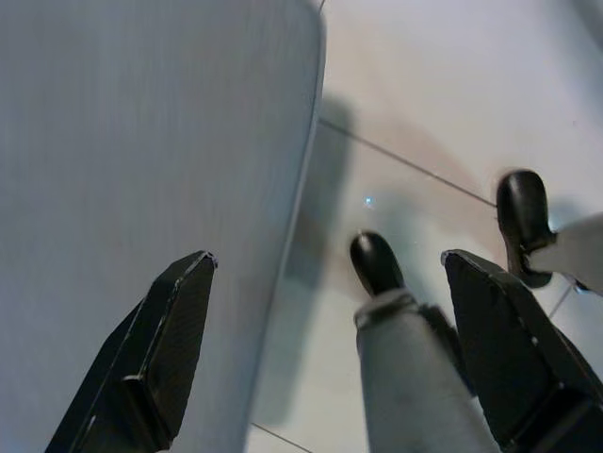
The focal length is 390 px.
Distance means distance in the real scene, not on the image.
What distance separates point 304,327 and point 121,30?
550 millimetres

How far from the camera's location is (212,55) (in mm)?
283

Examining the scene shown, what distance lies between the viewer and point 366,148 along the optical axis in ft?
2.110

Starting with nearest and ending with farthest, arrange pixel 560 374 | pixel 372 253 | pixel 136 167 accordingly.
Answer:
pixel 560 374 → pixel 136 167 → pixel 372 253

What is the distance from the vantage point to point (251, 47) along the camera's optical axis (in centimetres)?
28.9

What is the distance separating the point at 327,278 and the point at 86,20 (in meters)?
0.517

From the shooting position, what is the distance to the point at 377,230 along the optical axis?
0.655 metres

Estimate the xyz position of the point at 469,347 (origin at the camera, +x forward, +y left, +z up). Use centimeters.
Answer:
(9.7, -4.2, -3.1)

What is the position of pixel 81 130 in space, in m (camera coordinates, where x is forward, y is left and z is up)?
(0.268, 0.157, 0.067)

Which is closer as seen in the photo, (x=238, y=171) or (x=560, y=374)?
(x=560, y=374)

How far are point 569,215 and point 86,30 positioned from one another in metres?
0.712

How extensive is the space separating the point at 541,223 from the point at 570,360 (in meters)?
0.603

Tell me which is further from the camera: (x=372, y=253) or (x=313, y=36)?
(x=372, y=253)

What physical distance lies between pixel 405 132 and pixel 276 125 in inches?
15.86

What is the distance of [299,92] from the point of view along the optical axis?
0.977 feet

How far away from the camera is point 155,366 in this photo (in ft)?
0.237

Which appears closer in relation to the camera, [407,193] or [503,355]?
[503,355]

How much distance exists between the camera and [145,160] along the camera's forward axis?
0.275 metres

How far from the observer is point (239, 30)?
0.288m

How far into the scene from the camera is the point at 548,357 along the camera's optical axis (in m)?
0.070

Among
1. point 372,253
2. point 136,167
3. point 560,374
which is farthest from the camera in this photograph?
point 372,253

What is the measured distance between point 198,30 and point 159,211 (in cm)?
13.7

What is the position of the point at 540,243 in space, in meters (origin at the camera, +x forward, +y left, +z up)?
(0.580, -0.360, -0.028)
